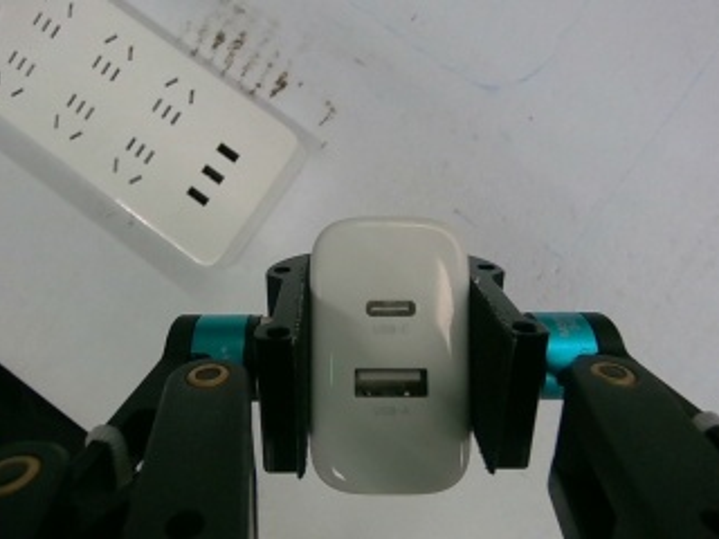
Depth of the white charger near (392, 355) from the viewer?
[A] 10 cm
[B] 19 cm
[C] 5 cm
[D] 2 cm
[A] 10 cm
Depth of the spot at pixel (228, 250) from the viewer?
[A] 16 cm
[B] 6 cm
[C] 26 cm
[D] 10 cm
[C] 26 cm
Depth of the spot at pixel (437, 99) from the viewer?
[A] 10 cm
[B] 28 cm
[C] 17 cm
[B] 28 cm
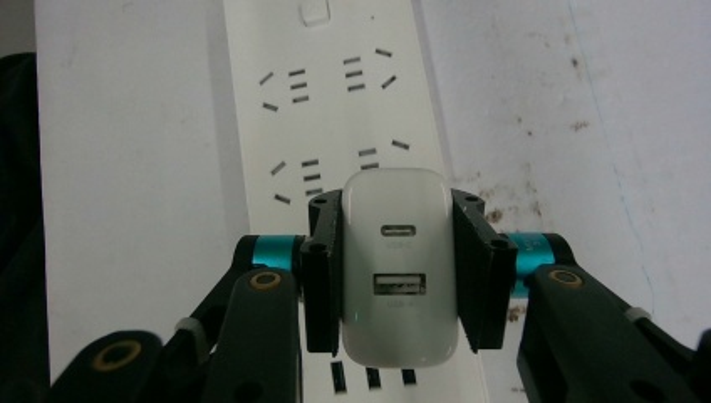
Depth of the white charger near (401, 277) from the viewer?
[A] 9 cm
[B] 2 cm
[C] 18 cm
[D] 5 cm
[A] 9 cm
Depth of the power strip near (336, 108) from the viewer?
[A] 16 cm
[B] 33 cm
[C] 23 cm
[A] 16 cm
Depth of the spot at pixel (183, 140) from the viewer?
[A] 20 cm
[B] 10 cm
[A] 20 cm
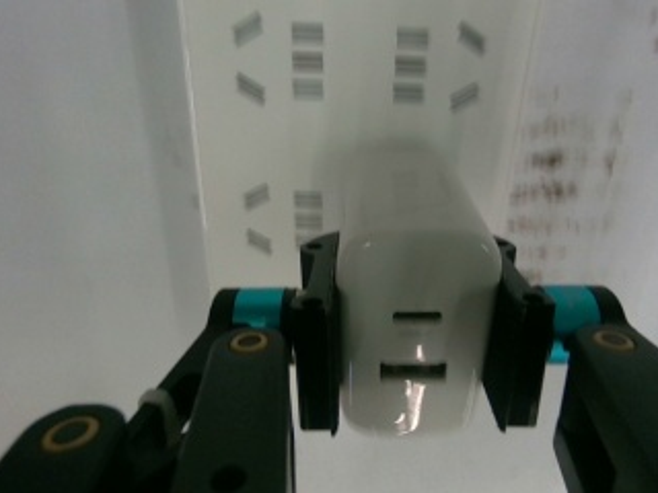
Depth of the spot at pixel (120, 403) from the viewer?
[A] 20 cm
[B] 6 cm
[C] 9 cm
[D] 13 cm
[A] 20 cm
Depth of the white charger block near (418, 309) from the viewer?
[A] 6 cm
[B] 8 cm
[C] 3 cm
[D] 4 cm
[B] 8 cm
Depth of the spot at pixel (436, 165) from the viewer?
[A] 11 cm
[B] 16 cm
[A] 11 cm
